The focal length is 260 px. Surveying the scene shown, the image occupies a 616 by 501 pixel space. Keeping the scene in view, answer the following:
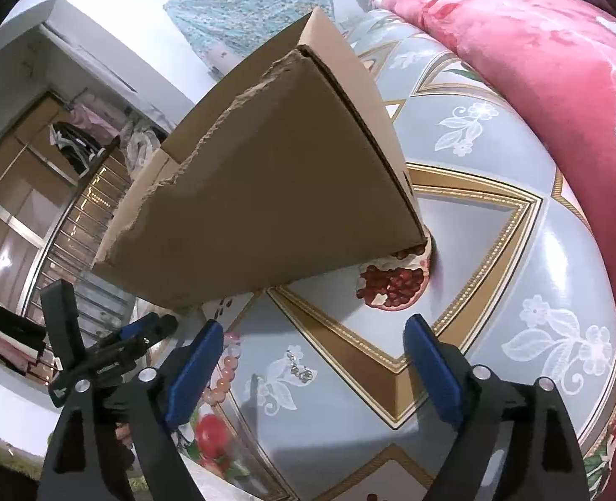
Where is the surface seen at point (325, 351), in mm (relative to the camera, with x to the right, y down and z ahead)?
(10, 56, 137)

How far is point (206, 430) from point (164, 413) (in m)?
0.142

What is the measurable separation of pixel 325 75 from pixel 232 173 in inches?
2.00

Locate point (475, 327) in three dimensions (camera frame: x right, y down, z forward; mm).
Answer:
(74, 34, 93)

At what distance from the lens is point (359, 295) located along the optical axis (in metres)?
0.142

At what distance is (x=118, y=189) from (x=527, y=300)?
302.5 cm

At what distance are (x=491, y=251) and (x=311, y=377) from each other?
0.116 m

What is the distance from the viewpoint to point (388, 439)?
92mm

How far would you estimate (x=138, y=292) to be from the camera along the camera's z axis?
22.9 centimetres

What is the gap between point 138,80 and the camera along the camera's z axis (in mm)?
1292

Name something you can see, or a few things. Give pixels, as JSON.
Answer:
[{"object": "red quilt", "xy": [567, 72]}]

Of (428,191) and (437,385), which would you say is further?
(428,191)

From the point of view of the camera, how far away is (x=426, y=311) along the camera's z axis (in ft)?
0.374

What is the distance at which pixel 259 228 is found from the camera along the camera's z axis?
124mm

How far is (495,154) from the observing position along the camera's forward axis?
0.113m

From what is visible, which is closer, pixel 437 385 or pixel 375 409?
pixel 437 385

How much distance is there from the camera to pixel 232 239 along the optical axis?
0.438 feet

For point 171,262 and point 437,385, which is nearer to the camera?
point 437,385
